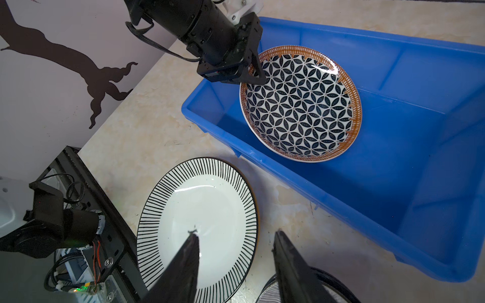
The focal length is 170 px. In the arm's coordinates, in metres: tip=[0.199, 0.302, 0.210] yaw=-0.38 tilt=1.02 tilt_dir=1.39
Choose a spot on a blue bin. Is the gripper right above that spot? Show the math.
Blue bin: at (403, 186)
Going straight down, the gripper lands at: (273, 245)
Offset right in the picture ≈ 0.188 m
Offset up in the picture ≈ 0.064 m
Picture right, in the arm's axes = (cos(yaw), sin(yaw)) = (cos(-0.38), sin(-0.38)) = (0.929, -0.371)
Picture up, in the arm's axes = (-sin(yaw), cos(yaw)) = (0.371, 0.929)
Move = offset right × picture right + offset up × picture up = 0.188 × (0.929, -0.371) + 0.064 × (0.371, 0.929) = (0.198, -0.010) m
Target = tip + move = (0.199, 0.302) + (0.198, -0.010) = (0.397, 0.292) m
Distance to move = √(0.198² + (-0.010)²) = 0.198 m
Lined up (within 0.02 m)? 0.198 ≥ 0.02, so no
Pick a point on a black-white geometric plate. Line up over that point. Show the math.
Black-white geometric plate: at (201, 198)
Going straight down, the gripper lands at: (273, 245)
Offset right in the picture ≈ -0.128 m
Offset up in the picture ≈ 0.075 m
Picture right, in the arm's axes = (cos(yaw), sin(yaw)) = (cos(-0.38), sin(-0.38)) = (0.929, -0.371)
Picture up, in the arm's axes = (-sin(yaw), cos(yaw)) = (0.371, 0.929)
Move = offset right × picture right + offset up × picture up = -0.128 × (0.929, -0.371) + 0.075 × (0.371, 0.929) = (-0.091, 0.117) m
Target = tip + move = (0.199, 0.302) + (-0.091, 0.117) = (0.108, 0.419) m
Distance to move = √((-0.091)² + 0.117²) = 0.148 m
Lined up before the move (within 0.02 m)? 0.148 ≥ 0.02, so no
